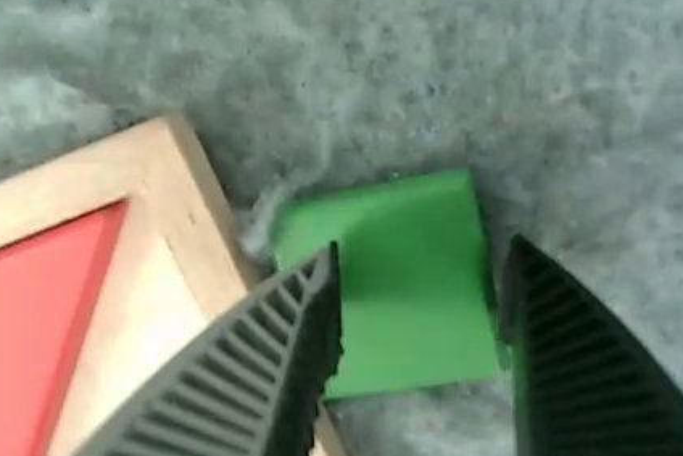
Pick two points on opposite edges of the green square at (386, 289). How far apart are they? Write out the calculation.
Real span ≈ 3.6 cm
Edges: (370, 186), (403, 391)
Span in the image = sqrt((403 - 370)^2 + (391 - 186)^2) = 208 px
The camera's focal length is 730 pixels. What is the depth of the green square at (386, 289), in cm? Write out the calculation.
Distance = focal length * real span / span in the image = 730 * 3.6 / 208 = 12.6 cm
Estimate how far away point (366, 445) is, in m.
0.14
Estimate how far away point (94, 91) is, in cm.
12.2
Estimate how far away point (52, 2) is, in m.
0.12
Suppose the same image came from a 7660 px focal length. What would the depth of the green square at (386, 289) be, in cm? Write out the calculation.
Distance = focal length * real span / span in the image = 7660 * 3.6 / 208 = 132.6 cm
